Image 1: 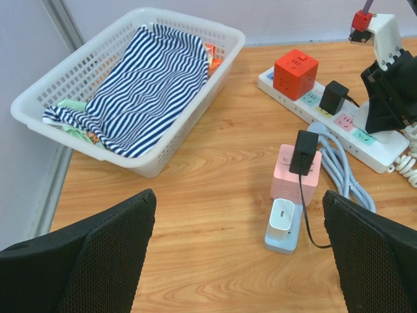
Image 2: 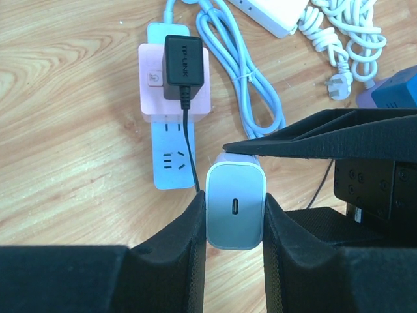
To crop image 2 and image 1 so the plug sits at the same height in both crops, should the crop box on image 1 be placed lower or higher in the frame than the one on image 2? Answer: Lower
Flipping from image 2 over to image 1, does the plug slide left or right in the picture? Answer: Right
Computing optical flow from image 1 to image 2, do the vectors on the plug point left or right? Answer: Left
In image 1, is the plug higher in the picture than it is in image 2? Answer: No
